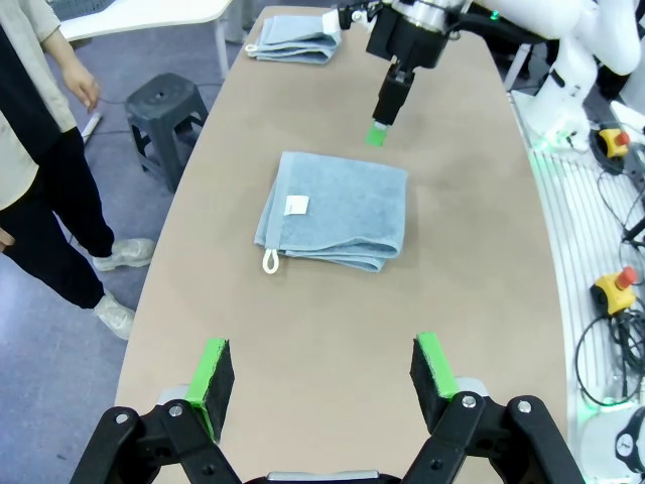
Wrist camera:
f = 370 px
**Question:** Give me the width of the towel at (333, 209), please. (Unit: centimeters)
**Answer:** 19.7 centimeters

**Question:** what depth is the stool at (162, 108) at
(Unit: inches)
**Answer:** 49.0 inches

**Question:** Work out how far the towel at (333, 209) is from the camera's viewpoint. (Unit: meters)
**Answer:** 0.512 meters

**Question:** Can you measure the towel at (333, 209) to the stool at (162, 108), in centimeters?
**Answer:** 107.8 centimeters

